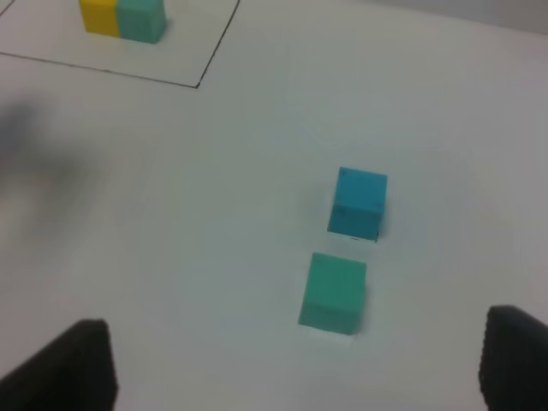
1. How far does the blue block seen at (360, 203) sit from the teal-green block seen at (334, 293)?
81 millimeters
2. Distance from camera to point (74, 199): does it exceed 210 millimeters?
yes
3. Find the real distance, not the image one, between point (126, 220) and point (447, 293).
254 millimeters
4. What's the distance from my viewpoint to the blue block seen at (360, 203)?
396 millimeters
